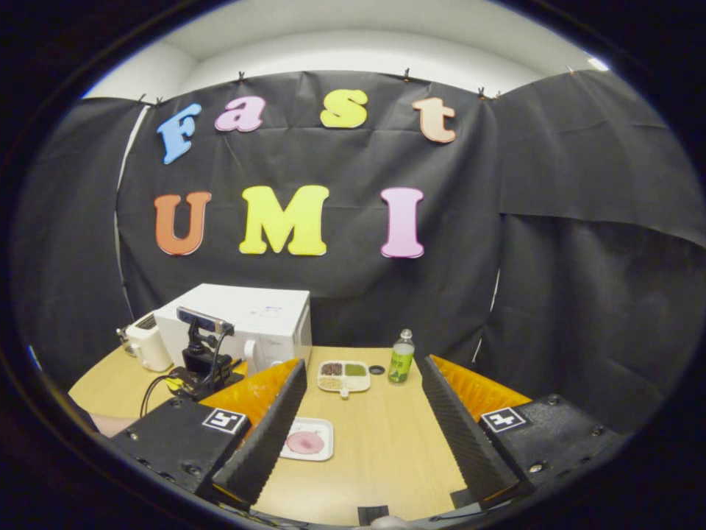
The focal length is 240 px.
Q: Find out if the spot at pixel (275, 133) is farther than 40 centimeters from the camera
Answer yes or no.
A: yes
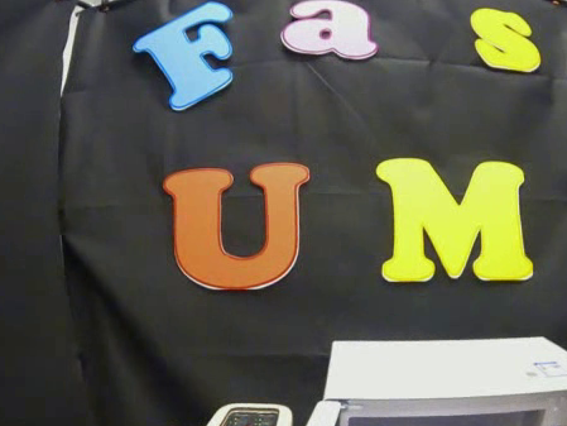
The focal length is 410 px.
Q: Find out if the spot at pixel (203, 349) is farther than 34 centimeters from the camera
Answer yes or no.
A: yes
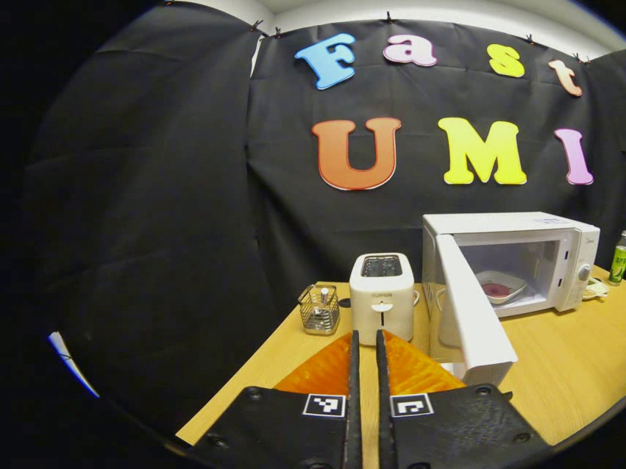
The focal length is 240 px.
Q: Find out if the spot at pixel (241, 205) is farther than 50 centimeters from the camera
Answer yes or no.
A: yes
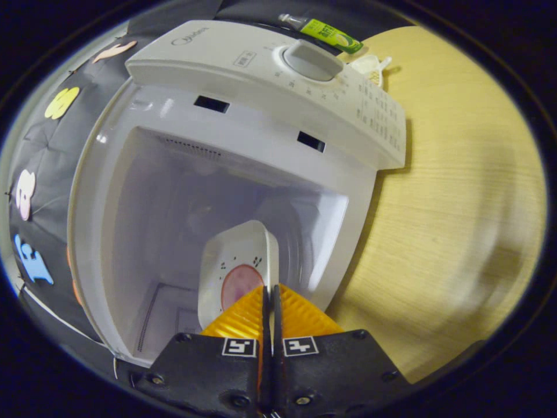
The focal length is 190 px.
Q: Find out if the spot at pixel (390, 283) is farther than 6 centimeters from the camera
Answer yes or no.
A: yes
